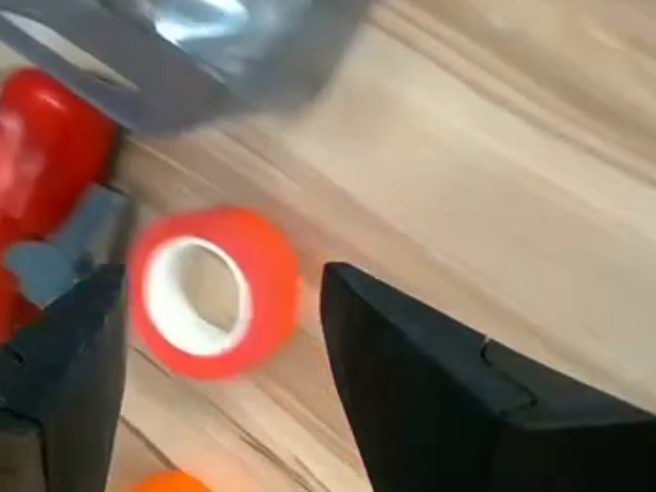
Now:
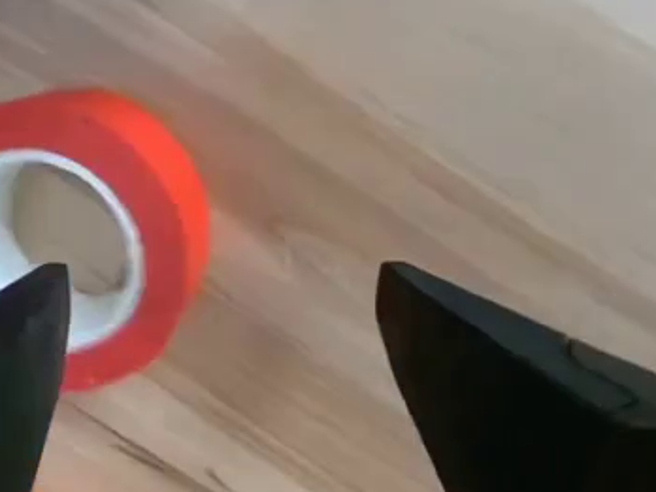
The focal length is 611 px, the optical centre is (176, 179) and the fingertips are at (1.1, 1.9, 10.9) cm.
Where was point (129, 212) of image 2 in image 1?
[243, 274]
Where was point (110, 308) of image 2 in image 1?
[233, 334]
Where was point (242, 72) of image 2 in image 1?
[317, 198]
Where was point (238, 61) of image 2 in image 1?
[315, 192]
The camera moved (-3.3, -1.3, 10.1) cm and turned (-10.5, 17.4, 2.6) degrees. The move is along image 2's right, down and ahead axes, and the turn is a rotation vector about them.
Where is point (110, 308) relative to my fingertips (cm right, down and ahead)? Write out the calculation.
Same point in image 1: (233, 334)
Lens distortion: small
With the camera's turn undone = (233, 334) rotated by (10.5, -17.4, -2.6) degrees = (50, 221)
Shift in y = 221 - 308 = -87 px
Pixels from centre = 221 - 179 = 42 px
Depth = (focal length * move down - pixels from centre * move ahead) / shift = (611 * (-1.3) - 42 * 10.1) / (-87) = (-794.3 - 424.2) / (-87) = -1218.5 / (-87) = 14.0 cm
Right of the camera = (x - centre x) * depth / focal length = (110 - 176) * 14.0 / 611 = -1.5 cm
Down from the camera = (y - centre y) * depth / focal length = (308 - 179) * 14.0 / 611 = 3.0 cm
From the fingertips = (right, down, depth) - fingertips = (-1.5, 3.0, 14.0) - (1.1, 1.9, 10.9) = (-2.6, 1.1, 3.1) cm
Between the fingers? no
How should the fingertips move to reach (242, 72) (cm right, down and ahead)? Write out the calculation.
Same point in image 1: (317, 198)
Lens distortion: small
With the camera's turn undone = (317, 198) rotated by (10.5, -17.4, -2.6) degrees = (127, 83)
Shift in x = 127 - 242 = -115 px
Pixels from centre = 127 - 176 = -49 px
Depth = (focal length * move right - pixels from centre * move ahead) / shift = (611 * (-3.3) - (-49) * 10.1) / (-115) = (-2016.3 - (-494.9)) / (-115) = -1521.4 / (-115) = 13.2 cm
Right of the camera = (x - centre x) * depth / focal length = (242 - 176) * 13.2 / 611 = 1.4 cm
Down from the camera = (y - centre y) * depth / focal length = (72 - 179) * 13.2 / 611 = -2.3 cm
From the fingertips = (right, down, depth) - fingertips = (1.4, -2.3, 13.2) - (1.1, 1.9, 10.9) = (0.3, -4.2, 2.3) cm
Between the fingers? no
